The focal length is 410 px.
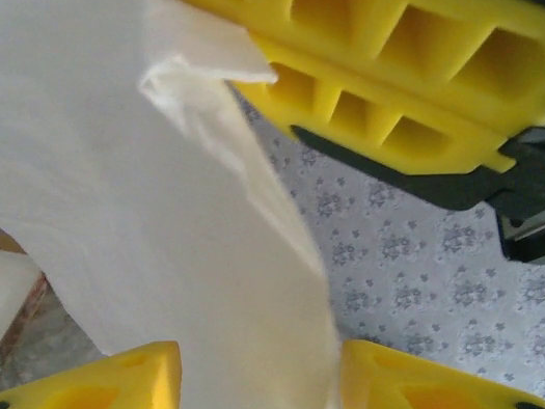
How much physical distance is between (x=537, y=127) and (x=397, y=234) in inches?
21.79

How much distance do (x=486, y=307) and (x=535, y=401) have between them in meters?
0.571

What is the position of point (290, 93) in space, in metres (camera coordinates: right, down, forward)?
(0.003, -0.019, 0.072)

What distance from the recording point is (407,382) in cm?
7.0

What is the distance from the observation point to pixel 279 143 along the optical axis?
62.8cm

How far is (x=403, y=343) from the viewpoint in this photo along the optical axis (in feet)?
2.176

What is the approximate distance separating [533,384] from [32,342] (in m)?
0.678

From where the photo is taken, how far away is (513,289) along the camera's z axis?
0.538 metres

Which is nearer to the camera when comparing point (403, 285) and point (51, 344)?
point (51, 344)

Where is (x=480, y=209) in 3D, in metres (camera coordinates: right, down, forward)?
(0.258, 0.006, 0.516)

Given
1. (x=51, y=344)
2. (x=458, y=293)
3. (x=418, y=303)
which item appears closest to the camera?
(x=51, y=344)

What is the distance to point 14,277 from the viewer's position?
1.708 feet

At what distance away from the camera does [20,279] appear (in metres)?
0.521

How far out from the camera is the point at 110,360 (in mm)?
77

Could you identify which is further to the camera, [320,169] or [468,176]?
[320,169]

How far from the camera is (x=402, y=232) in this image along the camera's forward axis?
584 mm

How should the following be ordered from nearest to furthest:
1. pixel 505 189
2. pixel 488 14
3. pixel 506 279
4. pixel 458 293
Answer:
pixel 488 14 < pixel 505 189 < pixel 506 279 < pixel 458 293

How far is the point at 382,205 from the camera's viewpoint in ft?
1.908

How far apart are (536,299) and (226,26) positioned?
1.962 feet

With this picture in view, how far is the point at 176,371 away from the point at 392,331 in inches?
25.21

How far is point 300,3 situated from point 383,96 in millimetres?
18

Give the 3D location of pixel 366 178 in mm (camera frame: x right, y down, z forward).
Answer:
(131, -37, 577)

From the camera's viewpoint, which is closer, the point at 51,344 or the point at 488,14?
the point at 488,14
